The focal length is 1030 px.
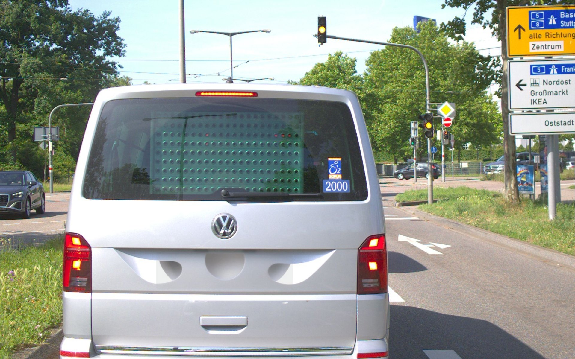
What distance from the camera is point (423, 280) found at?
44.6 ft

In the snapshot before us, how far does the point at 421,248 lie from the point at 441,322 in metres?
8.80

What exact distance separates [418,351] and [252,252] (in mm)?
3397

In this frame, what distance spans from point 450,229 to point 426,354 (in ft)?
52.8

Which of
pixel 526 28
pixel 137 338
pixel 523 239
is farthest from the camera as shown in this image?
pixel 526 28

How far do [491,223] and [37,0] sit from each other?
206ft

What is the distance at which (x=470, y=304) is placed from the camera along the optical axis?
37.0ft

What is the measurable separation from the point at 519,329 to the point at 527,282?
401 centimetres

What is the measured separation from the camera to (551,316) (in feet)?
34.0

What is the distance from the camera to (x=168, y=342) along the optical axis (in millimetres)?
5371

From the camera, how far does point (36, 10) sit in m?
77.4

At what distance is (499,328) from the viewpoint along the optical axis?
9636mm

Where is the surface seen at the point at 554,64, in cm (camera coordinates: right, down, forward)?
(609, -251, 2326)

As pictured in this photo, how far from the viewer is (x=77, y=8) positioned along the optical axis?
79981 mm

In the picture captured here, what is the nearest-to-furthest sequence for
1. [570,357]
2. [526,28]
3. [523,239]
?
[570,357] < [523,239] < [526,28]

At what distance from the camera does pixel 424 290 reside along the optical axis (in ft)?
41.1

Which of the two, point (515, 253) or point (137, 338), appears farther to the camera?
point (515, 253)

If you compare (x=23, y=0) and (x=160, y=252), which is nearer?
(x=160, y=252)

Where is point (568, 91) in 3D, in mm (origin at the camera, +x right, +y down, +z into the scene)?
(6402, -1900, 23248)

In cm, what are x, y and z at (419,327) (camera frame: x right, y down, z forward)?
(125, 140, 956)

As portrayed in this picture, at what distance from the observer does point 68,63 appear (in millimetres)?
78005

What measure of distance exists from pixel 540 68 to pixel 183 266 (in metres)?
19.2

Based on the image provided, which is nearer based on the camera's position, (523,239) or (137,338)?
(137,338)
